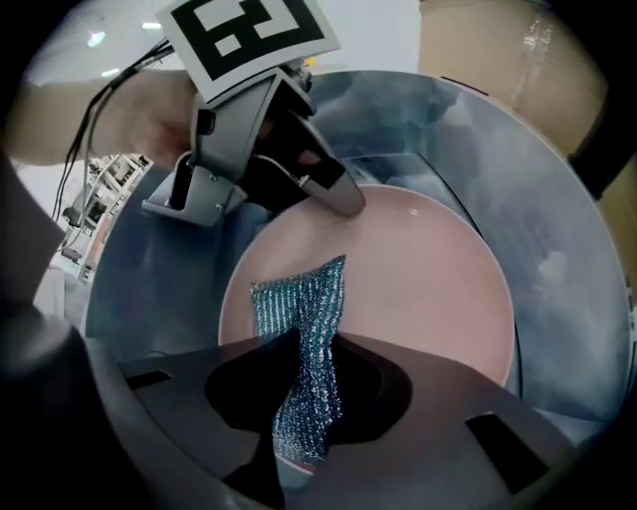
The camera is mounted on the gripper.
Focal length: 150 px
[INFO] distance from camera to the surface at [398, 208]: 13.4 centimeters
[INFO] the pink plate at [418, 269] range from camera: 12.6 centimeters
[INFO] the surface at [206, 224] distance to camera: 9.7 centimeters
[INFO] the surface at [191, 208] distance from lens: 8.4 centimeters
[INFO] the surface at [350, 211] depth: 13.0 centimeters
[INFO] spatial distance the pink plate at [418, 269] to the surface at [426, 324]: 5.1 centimeters
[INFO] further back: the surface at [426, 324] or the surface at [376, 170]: the surface at [376, 170]
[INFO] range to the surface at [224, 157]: 6.0 centimeters
